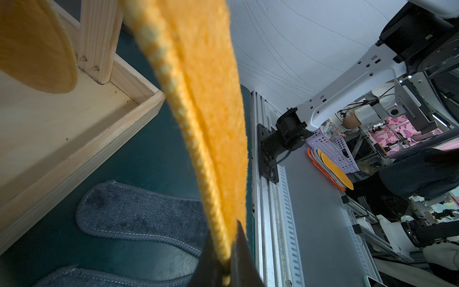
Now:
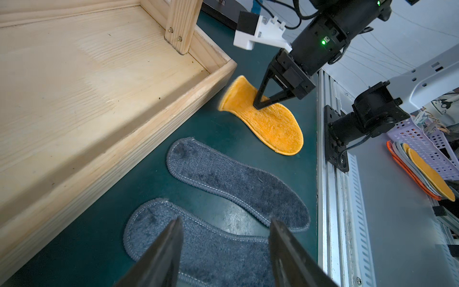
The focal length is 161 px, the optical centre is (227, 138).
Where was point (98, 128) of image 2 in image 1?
out of view
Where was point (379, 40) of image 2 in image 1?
[292, 69]
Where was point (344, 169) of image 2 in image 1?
[274, 181]
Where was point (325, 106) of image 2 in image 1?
[258, 124]
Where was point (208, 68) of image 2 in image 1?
[135, 98]
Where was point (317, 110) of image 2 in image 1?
[252, 129]
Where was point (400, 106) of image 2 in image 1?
[306, 128]
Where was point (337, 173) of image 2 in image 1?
[269, 185]
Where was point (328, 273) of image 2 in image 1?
[264, 285]
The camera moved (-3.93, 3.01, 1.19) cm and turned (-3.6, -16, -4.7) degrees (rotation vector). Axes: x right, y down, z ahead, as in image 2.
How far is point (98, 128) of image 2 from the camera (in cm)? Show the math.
Same point in image 1: out of view, so can't triangulate
Depth ≈ 19.6 cm
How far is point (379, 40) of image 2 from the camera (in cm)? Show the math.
Same point in image 1: (292, 69)
Lens distortion: small, but non-square pixels can throw off triangulation
Depth ≈ 51.9 cm
